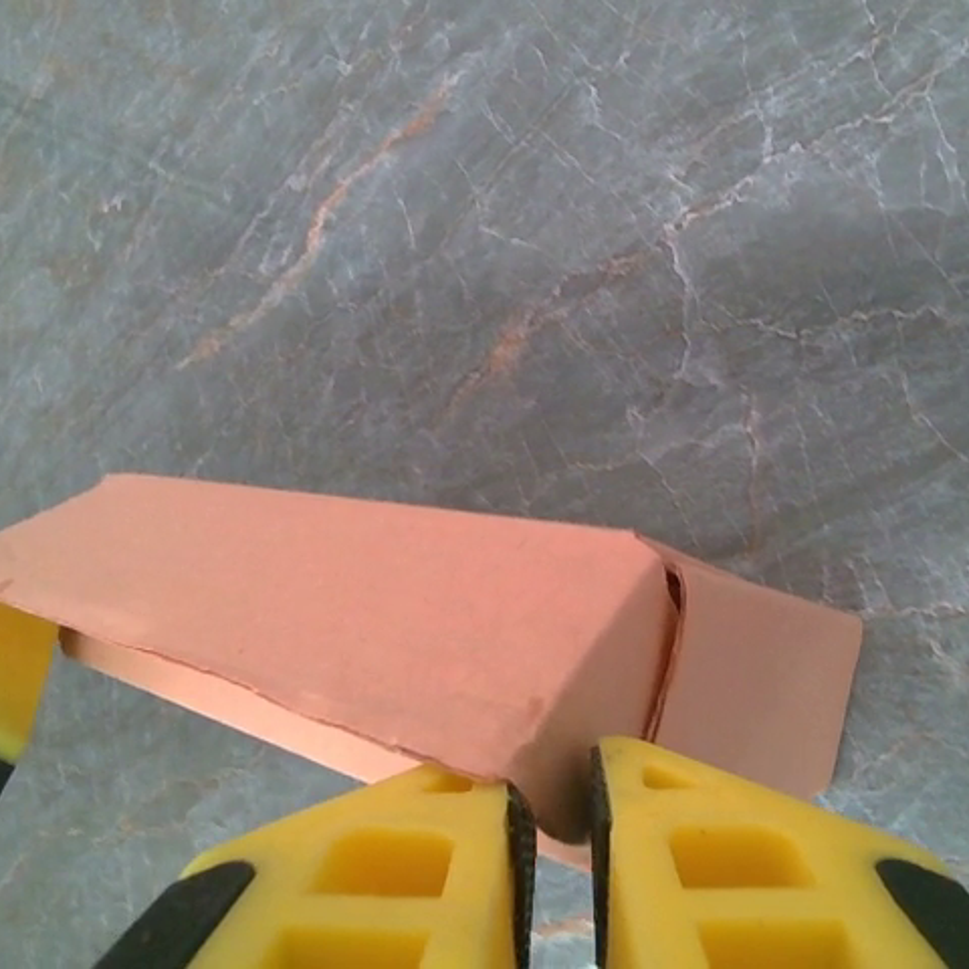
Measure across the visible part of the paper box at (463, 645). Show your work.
Real size ≈ 18.5 cm
Edge pixels: (33, 517), (834, 756)
Apparent size = √((834 - 33)² + (756 - 517)²) = 836 px
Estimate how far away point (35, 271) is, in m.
0.44
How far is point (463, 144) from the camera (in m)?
0.27
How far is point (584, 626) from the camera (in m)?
0.10
